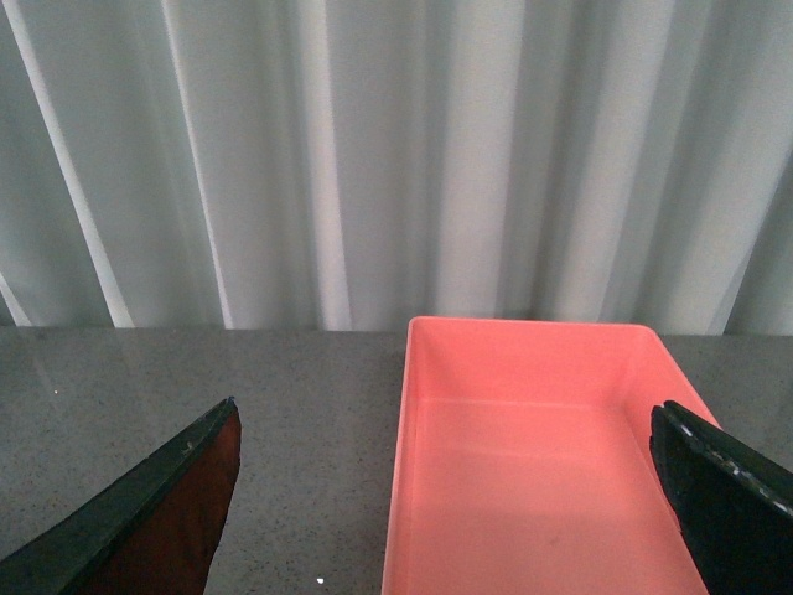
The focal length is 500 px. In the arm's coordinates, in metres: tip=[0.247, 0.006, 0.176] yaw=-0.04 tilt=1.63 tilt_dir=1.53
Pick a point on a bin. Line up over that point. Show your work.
Bin: at (533, 460)
Spot straight below the gripper: below the image
Gap right in the image: about 0.116 m
Gap up in the image: about 0.276 m
Image right, in the arm's axes = (cos(yaw), sin(yaw)) = (cos(-0.04), sin(-0.04)) = (0.999, -0.040)
Image up, in the arm's axes = (-sin(yaw), cos(yaw)) = (0.040, 0.999)
Move = gap right * image right + gap up * image up = 0.116 * (0.999, -0.040) + 0.276 * (0.040, 0.999) = (0.127, 0.271) m
Target = tip + move = (0.247, 0.006) + (0.127, 0.271) = (0.374, 0.277) m
Distance to move = sqrt(0.127^2 + 0.271^2) = 0.299 m
Lined up to begin with (within 0.02 m)? 0.299 >= 0.02, so no
